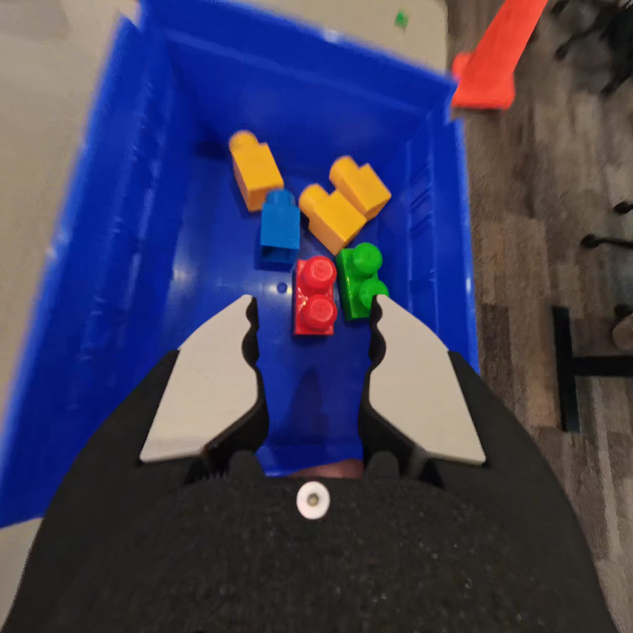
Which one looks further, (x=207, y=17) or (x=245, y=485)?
(x=207, y=17)

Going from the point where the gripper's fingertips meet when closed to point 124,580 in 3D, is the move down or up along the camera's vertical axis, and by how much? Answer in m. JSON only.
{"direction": "down", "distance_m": 0.049}

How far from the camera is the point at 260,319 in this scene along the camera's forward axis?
0.230 m

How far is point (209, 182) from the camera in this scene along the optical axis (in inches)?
9.53

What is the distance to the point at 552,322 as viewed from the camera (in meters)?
1.262

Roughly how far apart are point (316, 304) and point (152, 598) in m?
0.174

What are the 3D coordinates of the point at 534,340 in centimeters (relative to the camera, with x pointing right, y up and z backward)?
(100.2, -11.1, -121.9)

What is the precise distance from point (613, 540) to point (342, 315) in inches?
68.98

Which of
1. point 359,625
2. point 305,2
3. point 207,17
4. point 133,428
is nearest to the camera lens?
point 359,625

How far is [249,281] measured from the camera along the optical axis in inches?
9.22

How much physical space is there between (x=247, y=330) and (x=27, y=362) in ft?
0.297

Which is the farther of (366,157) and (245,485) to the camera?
(366,157)

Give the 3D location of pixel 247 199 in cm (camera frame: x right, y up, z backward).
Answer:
(-6.0, 10.1, -23.1)

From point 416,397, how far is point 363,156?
25.5cm

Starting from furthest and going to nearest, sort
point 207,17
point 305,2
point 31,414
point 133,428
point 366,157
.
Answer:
point 305,2, point 366,157, point 207,17, point 31,414, point 133,428

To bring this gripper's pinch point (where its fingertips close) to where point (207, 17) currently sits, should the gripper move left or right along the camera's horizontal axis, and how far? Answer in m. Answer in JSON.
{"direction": "left", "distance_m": 0.067}

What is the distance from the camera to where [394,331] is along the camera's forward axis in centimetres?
10.0

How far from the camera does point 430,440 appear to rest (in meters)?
0.063

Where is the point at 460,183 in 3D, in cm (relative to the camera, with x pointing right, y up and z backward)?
(9.6, 8.9, -17.8)

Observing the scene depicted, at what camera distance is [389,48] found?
1.076 ft

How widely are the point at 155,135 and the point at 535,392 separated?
1521 mm

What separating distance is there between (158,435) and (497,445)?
0.080 m

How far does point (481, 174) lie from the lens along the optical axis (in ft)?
4.399

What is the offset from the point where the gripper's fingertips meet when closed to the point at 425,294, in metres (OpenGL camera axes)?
(0.080, 0.006, -0.052)

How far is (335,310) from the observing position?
206mm

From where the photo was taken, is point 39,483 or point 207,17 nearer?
point 39,483

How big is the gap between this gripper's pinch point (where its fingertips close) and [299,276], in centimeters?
8.3
